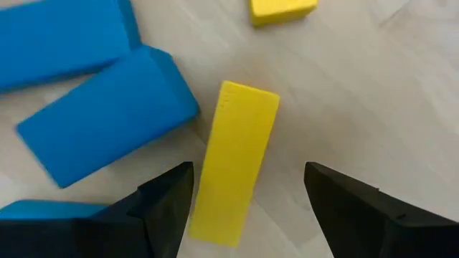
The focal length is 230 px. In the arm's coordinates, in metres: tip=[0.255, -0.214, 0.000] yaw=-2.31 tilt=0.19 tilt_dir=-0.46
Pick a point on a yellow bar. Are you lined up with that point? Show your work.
Yellow bar: at (234, 161)
Going straight down, the gripper lands at: (253, 170)
Offset right in the image ≈ -0.009 m
Offset up in the image ≈ 0.005 m
Image right, in the arm's axes = (cos(yaw), sin(yaw)) = (cos(-2.31), sin(-2.31)) = (-0.674, -0.739)
Image up, in the arm's axes = (-sin(yaw), cos(yaw)) = (0.739, -0.674)
Move = offset right × image right + offset up × image up = -0.009 × (-0.674, -0.739) + 0.005 × (0.739, -0.674) = (0.010, 0.003) m
Target = tip + move = (0.255, -0.214) + (0.010, 0.003) = (0.265, -0.211) m
Length of the move = √(0.010² + 0.003²) = 0.010 m
Lined up (within 0.02 m)? 0.010 < 0.02, so yes
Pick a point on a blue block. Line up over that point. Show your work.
Blue block: at (107, 123)
Going straight down, the gripper lands at: (253, 170)
Offset right in the image ≈ -0.057 m
Offset up in the image ≈ 0.024 m
Image right, in the arm's axes = (cos(yaw), sin(yaw)) = (cos(-2.31), sin(-2.31)) = (-0.674, -0.739)
Image up, in the arm's axes = (-sin(yaw), cos(yaw)) = (0.739, -0.674)
Move = offset right × image right + offset up × image up = -0.057 × (-0.674, -0.739) + 0.024 × (0.739, -0.674) = (0.056, 0.026) m
Target = tip + move = (0.255, -0.214) + (0.056, 0.026) = (0.311, -0.188) m
Length of the move = √(0.056² + 0.026²) = 0.062 m
Lined up already (within 0.02 m)? 0.062 ≥ 0.02, so no
